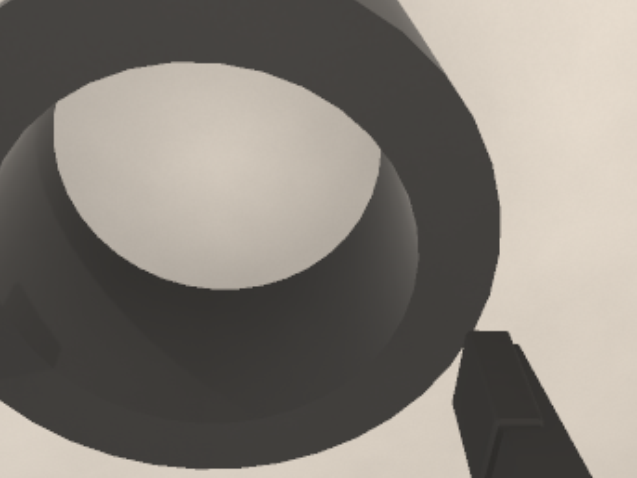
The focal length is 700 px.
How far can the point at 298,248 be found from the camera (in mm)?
180

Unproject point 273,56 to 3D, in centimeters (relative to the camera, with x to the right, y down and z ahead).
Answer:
(-0.7, -2.7, 10.5)

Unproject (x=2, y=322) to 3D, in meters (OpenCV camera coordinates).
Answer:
(-0.058, 0.015, 0.127)

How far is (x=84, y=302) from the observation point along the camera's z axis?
154mm

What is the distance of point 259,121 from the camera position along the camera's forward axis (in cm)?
16.1

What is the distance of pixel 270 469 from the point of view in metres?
0.224

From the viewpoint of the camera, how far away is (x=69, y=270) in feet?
0.509

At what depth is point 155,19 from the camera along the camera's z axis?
0.101 m

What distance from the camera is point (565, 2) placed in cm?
15.2

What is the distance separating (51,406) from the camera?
0.139 metres

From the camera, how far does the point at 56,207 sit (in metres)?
0.159
